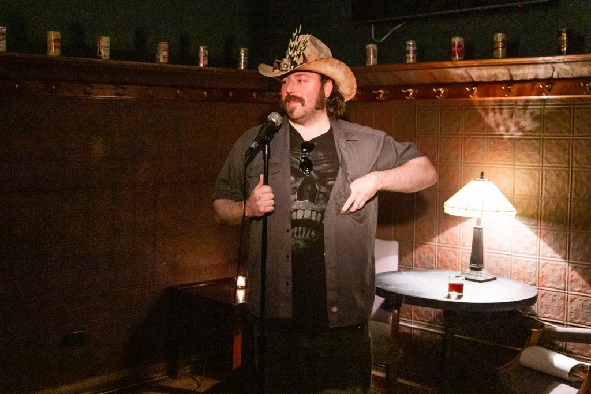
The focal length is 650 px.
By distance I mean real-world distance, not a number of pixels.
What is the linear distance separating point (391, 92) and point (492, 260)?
1329 mm

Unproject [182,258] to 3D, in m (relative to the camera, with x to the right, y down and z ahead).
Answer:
(-0.79, 0.43, 4.54)

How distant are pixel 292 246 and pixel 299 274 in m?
0.11

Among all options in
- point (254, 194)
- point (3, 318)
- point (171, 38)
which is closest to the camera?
point (254, 194)

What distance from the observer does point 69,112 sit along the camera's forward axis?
12.8 ft

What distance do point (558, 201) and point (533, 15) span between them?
3.71 ft

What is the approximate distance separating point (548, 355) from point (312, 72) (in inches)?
71.2

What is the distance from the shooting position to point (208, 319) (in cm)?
444

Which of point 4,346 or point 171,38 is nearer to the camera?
point 4,346

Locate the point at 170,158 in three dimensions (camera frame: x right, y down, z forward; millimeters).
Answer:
(-849, -259, 4414)

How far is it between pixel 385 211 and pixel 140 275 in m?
1.77

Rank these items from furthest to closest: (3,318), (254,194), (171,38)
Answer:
(171,38) > (3,318) > (254,194)

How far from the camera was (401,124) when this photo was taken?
14.8ft

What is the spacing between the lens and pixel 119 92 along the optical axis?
4.11m

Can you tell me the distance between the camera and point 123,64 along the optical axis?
13.2 feet

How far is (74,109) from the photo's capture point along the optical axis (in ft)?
12.8

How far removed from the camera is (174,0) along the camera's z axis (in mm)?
4531

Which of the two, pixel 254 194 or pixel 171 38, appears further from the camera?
pixel 171 38

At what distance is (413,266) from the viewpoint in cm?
456

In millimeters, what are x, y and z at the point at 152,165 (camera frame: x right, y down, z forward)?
(-951, -211, 4324)

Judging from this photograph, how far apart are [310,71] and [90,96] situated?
193 centimetres

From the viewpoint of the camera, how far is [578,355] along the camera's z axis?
3865 millimetres

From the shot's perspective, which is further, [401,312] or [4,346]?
[401,312]
